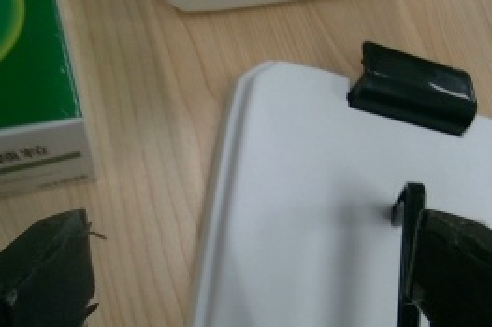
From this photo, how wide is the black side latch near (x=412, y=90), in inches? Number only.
1.3

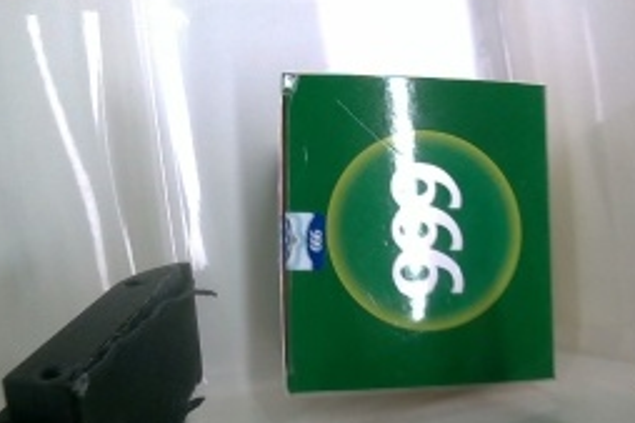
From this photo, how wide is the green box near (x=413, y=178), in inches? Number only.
2.9

